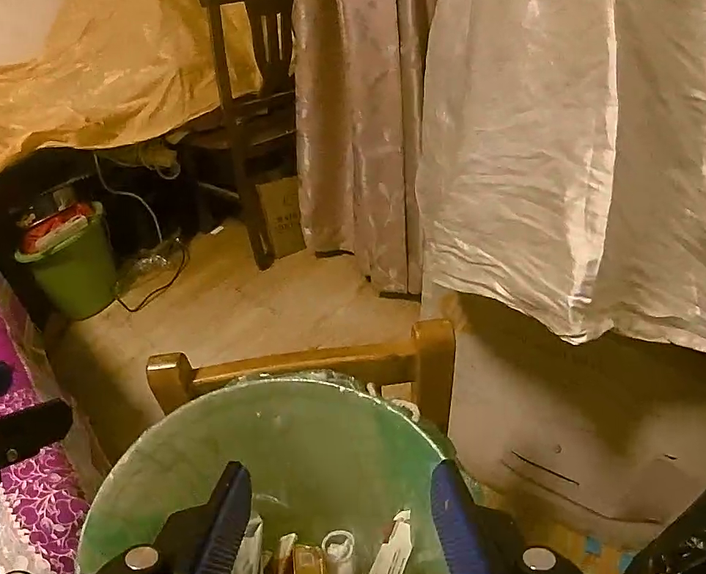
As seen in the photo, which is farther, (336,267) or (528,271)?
(336,267)

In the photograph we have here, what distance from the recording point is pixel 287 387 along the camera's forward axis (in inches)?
12.58

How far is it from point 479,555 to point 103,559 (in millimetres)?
260

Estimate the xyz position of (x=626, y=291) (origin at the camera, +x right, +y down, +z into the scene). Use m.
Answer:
(0.212, -0.004, 0.305)

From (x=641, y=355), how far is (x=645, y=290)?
0.607ft

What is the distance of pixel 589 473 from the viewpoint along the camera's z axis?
57.3 centimetres

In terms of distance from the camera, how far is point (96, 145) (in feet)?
3.833

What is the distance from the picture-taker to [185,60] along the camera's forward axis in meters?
1.217

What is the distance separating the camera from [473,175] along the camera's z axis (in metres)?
0.370

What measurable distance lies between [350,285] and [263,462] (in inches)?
40.30

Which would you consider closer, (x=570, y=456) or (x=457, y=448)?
(x=570, y=456)

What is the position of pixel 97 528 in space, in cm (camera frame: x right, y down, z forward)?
(-16.8, 15.1, 22.8)

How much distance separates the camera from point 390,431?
0.973 ft

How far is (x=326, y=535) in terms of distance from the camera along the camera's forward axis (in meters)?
0.333

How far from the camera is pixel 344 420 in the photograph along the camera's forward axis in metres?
0.315

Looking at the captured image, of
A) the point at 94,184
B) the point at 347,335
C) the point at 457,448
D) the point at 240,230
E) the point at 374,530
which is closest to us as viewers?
the point at 374,530

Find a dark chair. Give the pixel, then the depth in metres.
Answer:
(252, 98), 1.247 metres

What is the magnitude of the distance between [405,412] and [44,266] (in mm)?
1333
